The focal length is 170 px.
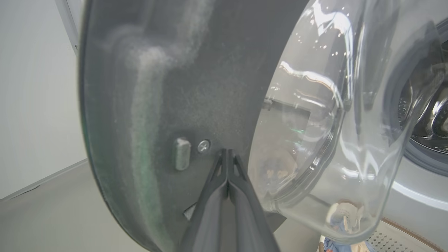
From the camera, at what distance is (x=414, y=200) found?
37.5 cm
